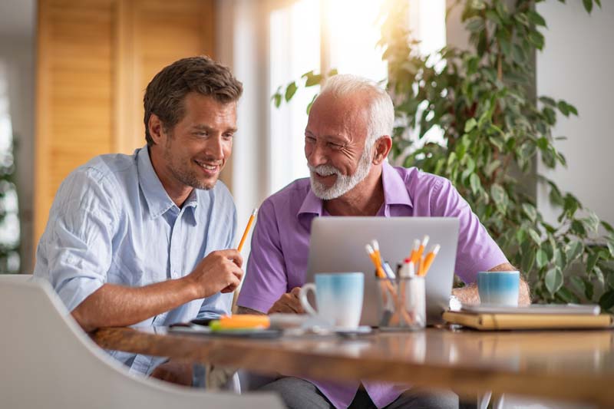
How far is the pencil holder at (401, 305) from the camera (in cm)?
279.6
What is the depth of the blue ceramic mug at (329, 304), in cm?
271.7
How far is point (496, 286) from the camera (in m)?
2.95
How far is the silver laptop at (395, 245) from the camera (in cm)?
290.4
